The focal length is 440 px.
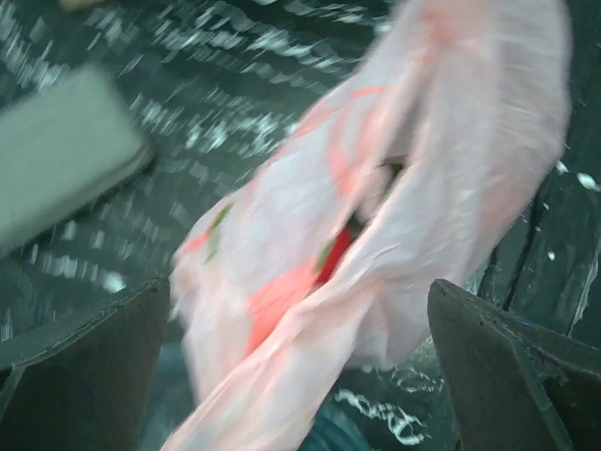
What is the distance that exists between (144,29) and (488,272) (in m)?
0.478

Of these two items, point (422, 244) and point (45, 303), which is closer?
point (422, 244)

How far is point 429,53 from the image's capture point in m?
0.279

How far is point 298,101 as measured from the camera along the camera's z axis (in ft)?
1.625

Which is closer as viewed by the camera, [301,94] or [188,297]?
[188,297]

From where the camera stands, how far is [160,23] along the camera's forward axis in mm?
526

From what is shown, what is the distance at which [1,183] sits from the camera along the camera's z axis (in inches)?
17.38

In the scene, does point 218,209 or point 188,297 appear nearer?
point 188,297

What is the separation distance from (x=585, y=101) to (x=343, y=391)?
40.9 cm

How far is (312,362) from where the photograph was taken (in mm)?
251

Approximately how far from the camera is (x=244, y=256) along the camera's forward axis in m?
0.265

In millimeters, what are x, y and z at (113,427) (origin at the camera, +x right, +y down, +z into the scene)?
(-46, 50, 108)

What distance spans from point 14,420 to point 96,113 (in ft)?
1.446

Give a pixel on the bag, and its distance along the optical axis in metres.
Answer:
(368, 212), 0.272 metres

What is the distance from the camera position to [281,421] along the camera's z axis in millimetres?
234

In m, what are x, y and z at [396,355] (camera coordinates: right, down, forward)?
(0.083, 0.113, 0.377)

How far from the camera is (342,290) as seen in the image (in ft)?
0.843

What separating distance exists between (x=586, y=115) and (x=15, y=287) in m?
0.645
